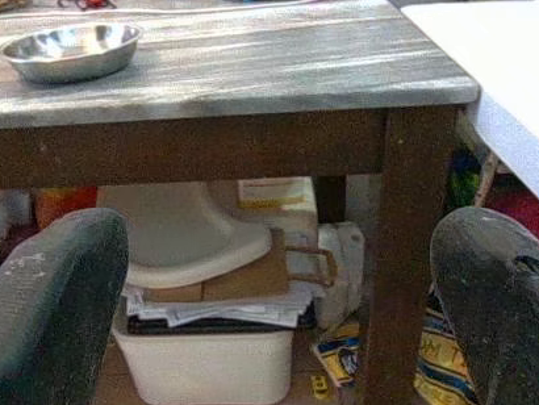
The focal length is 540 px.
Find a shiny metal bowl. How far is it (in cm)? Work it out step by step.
Pixel: (57, 62)
Edge pixels: (9, 62), (136, 46)
Size in pixels = sqrt((136 - 9)**2 + (62 - 46)**2) = 128 px
Physical size ~ 11.4 cm
Depth = focal length * physical size / size in pixels = 540 * 11.4 / 128 = 48.1 cm
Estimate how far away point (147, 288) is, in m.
0.915
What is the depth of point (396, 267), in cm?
55.4
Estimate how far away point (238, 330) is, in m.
0.906
